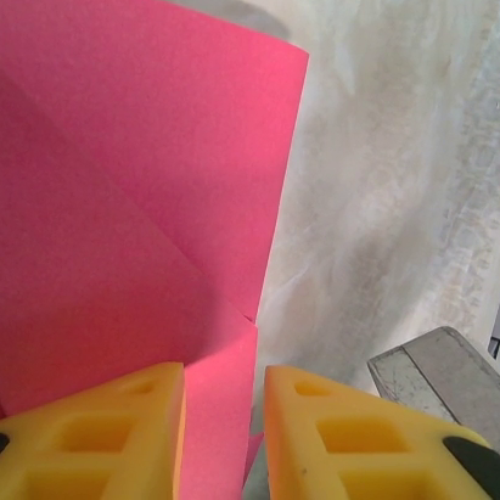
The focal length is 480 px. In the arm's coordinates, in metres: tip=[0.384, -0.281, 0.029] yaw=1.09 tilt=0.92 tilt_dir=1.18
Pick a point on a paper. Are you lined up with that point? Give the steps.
Paper: at (65, 156)
Where the gripper would land, going straight down: (198, 372)
Gap right in the image ≈ -0.024 m
Gap up in the image ≈ 0.050 m
Image right, in the arm's axes = (cos(yaw), sin(yaw)) = (cos(1.09), sin(1.09)) = (0.462, 0.887)
Image up, in the arm's axes = (-sin(yaw), cos(yaw)) = (-0.887, 0.462)
Move = gap right * image right + gap up * image up = -0.024 * (0.462, 0.887) + 0.050 * (-0.887, 0.462) = (-0.055, 0.002) m
Goal = tip + move = (0.384, -0.281) + (-0.055, 0.002) = (0.329, -0.279) m
Length of the move = sqrt((-0.055)^2 + 0.002^2) = 0.055 m
Lined up (within 0.02 m)? 0.055 >= 0.02, so no
